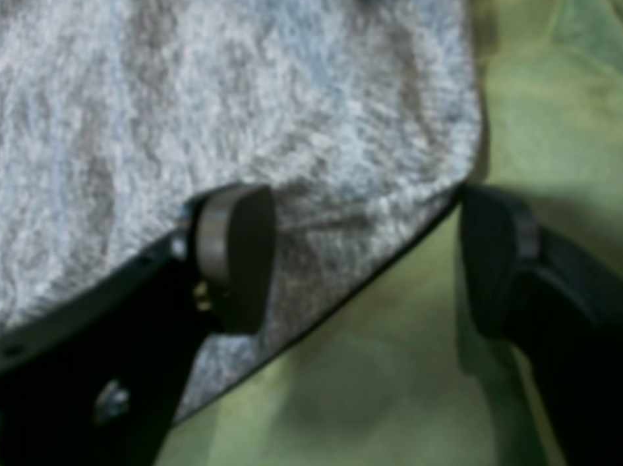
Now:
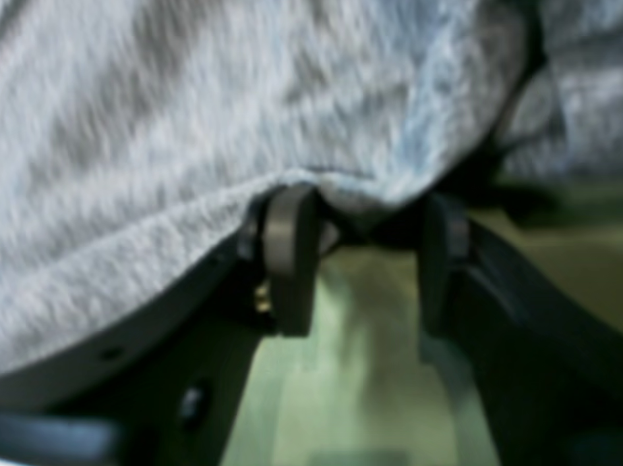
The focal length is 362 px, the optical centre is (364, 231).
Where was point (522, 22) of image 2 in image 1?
out of view
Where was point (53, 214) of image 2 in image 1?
out of view
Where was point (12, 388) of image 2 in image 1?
on the gripper
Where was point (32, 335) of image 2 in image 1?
out of view
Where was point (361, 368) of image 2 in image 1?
hidden
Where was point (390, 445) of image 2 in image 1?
hidden
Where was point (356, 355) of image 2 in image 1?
hidden
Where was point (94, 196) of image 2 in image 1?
out of view
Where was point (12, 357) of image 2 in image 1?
out of view
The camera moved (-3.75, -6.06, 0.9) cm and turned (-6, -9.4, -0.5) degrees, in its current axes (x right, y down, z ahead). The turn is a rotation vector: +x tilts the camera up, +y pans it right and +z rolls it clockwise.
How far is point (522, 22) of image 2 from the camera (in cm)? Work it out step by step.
In image 1: out of view, so can't triangulate
Depth by eye ≈ 9.4 cm
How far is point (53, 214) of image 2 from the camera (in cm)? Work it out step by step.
In image 1: out of view, so can't triangulate
Depth by eye ≈ 14.5 cm
